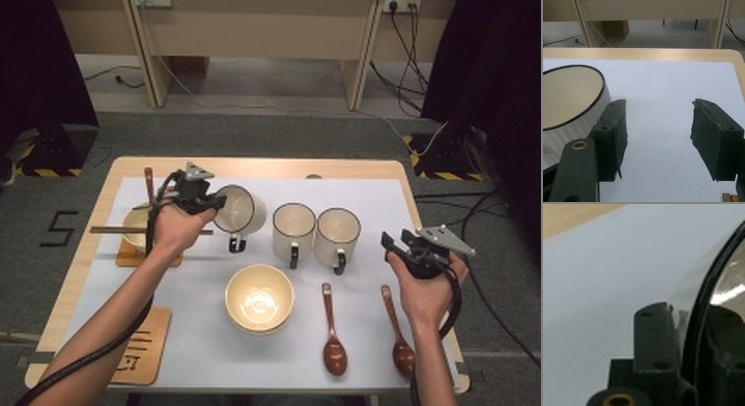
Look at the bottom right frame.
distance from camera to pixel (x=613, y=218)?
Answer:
roughly 32.9cm
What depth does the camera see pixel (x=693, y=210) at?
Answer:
roughly 33.2cm
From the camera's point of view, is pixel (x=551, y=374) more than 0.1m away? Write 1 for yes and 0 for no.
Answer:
1
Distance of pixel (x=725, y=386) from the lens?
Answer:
roughly 7.8cm
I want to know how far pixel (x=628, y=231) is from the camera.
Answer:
roughly 31.9cm
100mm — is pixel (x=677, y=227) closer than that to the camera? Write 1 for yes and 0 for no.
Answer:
0
